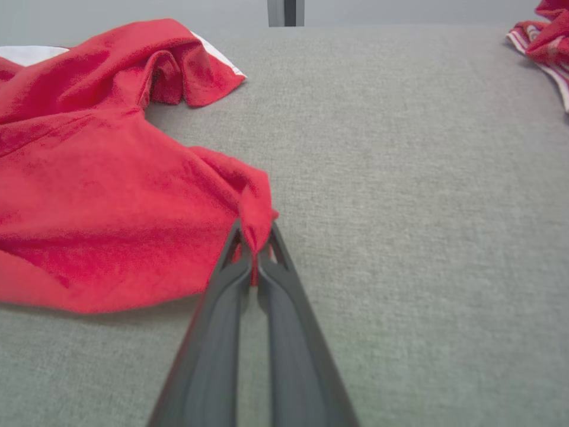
Input: What distance separates point column 289, row 16 from the camera (centimeters)? Just the number.
Output: 65.2
Input: What distance separates the shorts at column 74, row 177 from the camera (centimeters)? Just the number.
Output: 15.2
Input: What distance separates point column 520, row 102 from the camera (centimeters)? Just the number.
Output: 21.3
Input: What distance separates point column 127, row 116 from the camera (centimeters)? Just the number.
Output: 16.6
Input: What distance separates point column 478, row 203 from the camera (centimeters)? Just the number.
Output: 15.3
Input: What distance separates point column 404, row 201 from the camera (centimeters)? Just the number.
Output: 15.5
